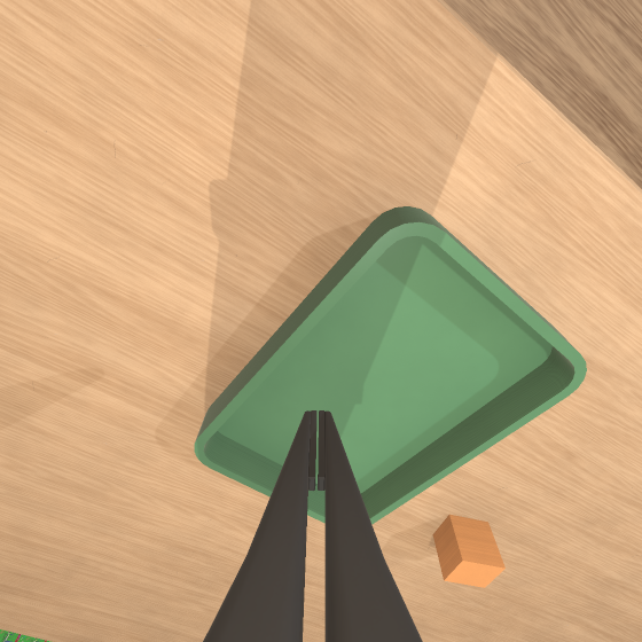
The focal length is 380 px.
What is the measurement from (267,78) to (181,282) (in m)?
0.118

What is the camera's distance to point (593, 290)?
22.5 centimetres

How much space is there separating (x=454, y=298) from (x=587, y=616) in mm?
472

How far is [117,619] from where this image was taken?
0.461m

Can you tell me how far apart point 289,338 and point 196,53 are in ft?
0.460

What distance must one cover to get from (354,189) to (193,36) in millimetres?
97

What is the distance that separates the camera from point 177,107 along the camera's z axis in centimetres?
17.9

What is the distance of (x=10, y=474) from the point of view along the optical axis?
1.052ft

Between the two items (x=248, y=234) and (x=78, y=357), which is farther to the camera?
(x=78, y=357)

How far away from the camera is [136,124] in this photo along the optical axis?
0.600ft

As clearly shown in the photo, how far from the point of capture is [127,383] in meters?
0.267

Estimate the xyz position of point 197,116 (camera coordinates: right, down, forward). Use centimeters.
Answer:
(-5.9, -9.7, 18.1)

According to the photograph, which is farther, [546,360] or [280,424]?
[280,424]

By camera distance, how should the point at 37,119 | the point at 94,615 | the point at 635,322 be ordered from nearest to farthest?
the point at 37,119 < the point at 635,322 < the point at 94,615

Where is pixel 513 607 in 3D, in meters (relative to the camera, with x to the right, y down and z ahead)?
(0.217, 0.323, 0.430)

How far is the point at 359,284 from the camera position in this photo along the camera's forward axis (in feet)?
0.727

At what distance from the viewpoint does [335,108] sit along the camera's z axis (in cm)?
17.8
